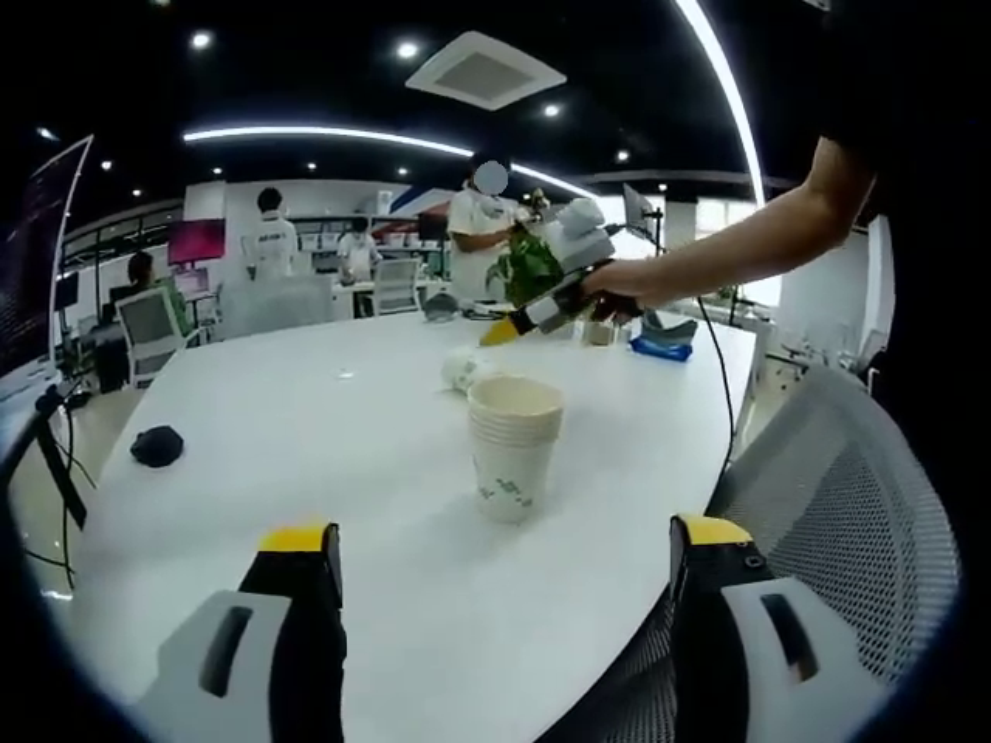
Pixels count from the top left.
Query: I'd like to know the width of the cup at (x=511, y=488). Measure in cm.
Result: 5.8 cm.
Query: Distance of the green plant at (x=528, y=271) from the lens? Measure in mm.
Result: 836 mm.
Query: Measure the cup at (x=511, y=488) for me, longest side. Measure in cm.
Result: 12.4 cm.
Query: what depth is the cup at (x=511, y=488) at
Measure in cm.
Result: 23.9 cm.
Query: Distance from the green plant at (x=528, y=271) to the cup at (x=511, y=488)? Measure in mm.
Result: 694 mm.
